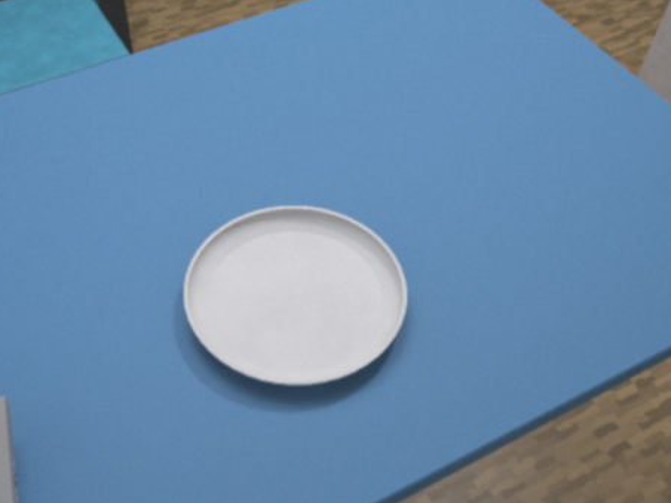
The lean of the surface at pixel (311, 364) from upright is 88 deg.
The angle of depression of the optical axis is 50 deg.
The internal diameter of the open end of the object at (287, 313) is 22 cm.
